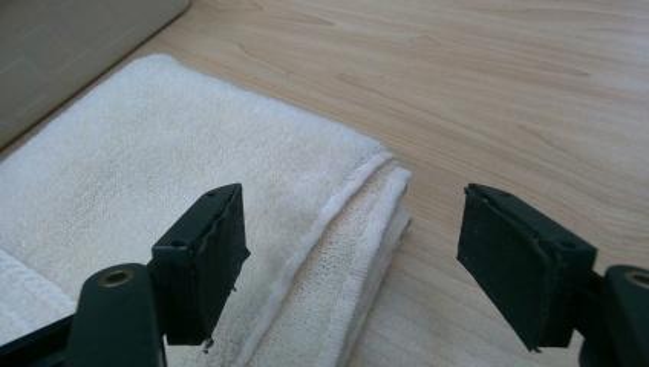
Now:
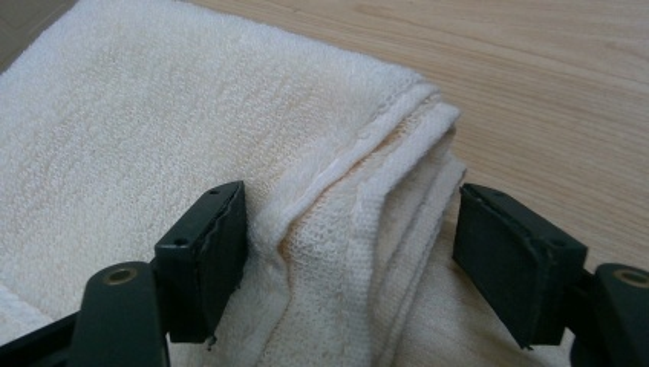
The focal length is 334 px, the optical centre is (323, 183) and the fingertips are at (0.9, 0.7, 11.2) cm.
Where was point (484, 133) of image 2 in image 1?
[429, 189]
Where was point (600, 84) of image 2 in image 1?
[513, 157]
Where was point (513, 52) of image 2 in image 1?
[455, 126]
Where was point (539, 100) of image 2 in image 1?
[470, 165]
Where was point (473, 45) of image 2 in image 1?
[426, 117]
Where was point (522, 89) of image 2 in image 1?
[459, 156]
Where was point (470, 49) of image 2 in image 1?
[424, 120]
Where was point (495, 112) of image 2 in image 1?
[438, 172]
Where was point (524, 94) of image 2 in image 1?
[460, 160]
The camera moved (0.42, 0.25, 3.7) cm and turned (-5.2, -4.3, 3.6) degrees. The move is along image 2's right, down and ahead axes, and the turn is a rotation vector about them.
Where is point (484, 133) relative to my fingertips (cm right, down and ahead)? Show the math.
Match in image 1: (429, 189)
Lens distortion: small
Corrected for the turn = (429, 189) rotated by (5.2, 4.3, -3.6) degrees = (457, 151)
Disparity in x = 457 − 484 = -27 px
Pixels from centre = 457 − 323 = 134 px
Depth = (focal length × move right − pixels from centre × move ahead) / disparity = (334 × 0.42 − 134 × 3.7) / (-27) = (140.28 − 495.8) / (-27) = -355.52 / (-27) = 13.2 cm
Right of the camera = (x − centre x) × depth / focal length = (484 − 323) × 13.2 / 334 = 6.4 cm
Down from the camera = (y − centre y) × depth / focal length = (133 − 183) × 13.2 / 334 = -2.0 cm
From the fingertips = (right, down, depth) − fingertips = (6.4, -2.0, 13.2) − (0.9, 0.7, 11.2) = (5.5, -2.7, 2.0) cm
Between the fingers? no
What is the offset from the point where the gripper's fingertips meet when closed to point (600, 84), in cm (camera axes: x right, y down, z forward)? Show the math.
Match in image 1: (513, 157)
Lens distortion: small
Corrected for the turn = (513, 157) rotated by (5.2, 4.3, -3.6) degrees = (547, 111)
Disparity in x = 547 − 600 = -53 px
Pixels from centre = 547 − 323 = 224 px
Depth = (focal length × move right − pixels from centre × move ahead) / disparity = (334 × 0.42 − 224 × 3.7) / (-53) = (140.28 − 828.8) / (-53) = -688.52 / (-53) = 13.0 cm
Right of the camera = (x − centre x) × depth / focal length = (600 − 323) × 13.0 / 334 = 10.8 cm
Down from the camera = (y − centre y) × depth / focal length = (84 − 183) × 13.0 / 334 = -3.9 cm
From the fingertips = (right, down, depth) − fingertips = (10.8, -3.9, 13.0) − (0.9, 0.7, 11.2) = (9.9, -4.6, 1.8) cm
Between the fingers? no
